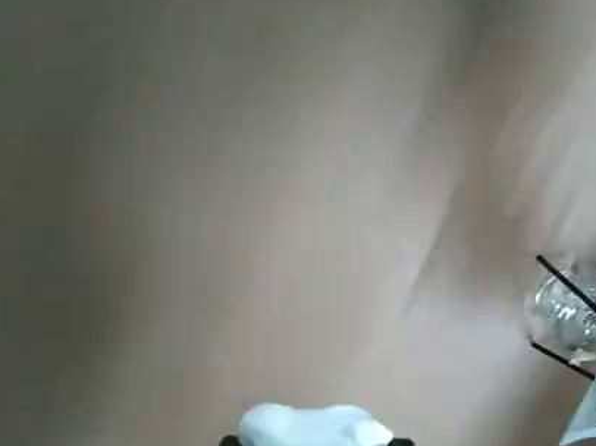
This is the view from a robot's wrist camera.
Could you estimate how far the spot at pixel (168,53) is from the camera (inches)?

14.0in.

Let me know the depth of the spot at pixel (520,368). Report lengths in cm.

59.4cm.

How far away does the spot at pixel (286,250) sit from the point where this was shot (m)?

0.437m.

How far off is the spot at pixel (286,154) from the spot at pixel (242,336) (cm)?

15.2cm.

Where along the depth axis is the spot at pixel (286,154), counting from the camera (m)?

0.406m.

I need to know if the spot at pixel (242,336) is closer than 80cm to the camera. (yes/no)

Yes.

